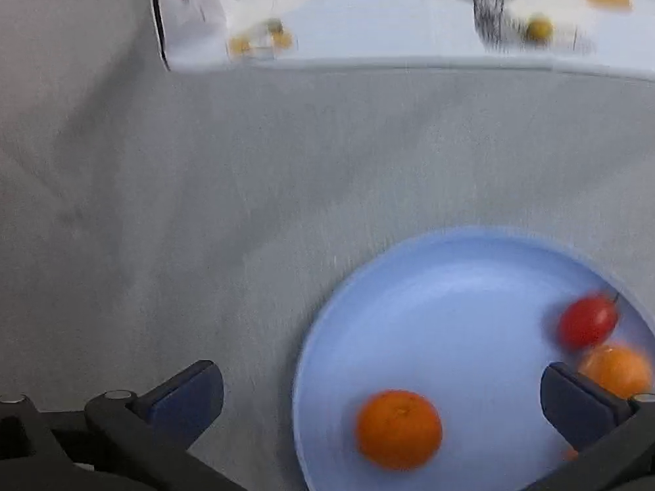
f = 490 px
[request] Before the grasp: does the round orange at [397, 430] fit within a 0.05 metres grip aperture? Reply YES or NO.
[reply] YES
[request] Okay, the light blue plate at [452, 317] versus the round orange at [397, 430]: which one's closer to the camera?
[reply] The round orange
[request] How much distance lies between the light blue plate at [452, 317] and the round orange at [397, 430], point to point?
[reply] Roughly 0.078 metres
